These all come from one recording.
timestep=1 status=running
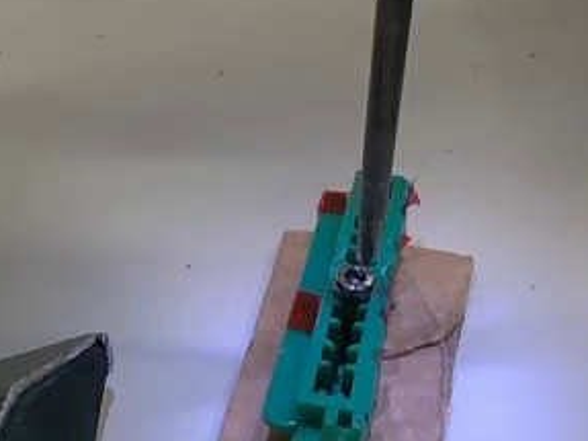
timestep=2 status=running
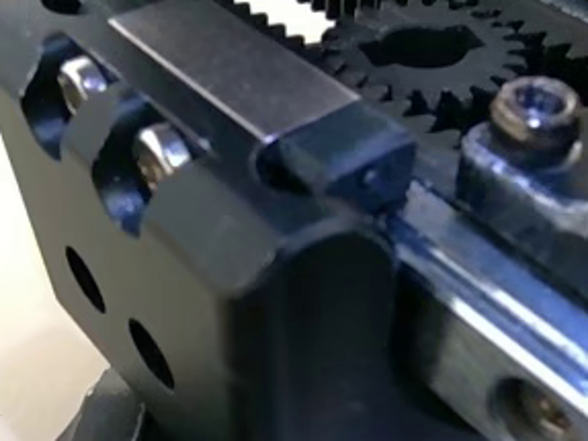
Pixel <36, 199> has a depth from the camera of 2.7 inches.
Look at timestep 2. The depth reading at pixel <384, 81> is 2.6 inches.
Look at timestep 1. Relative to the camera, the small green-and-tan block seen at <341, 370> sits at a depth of 3.7 inches.
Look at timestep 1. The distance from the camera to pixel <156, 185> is 5.4 inches.
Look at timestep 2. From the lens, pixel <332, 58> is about 2.7 inches away.
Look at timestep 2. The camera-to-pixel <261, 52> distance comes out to 2.6 inches.
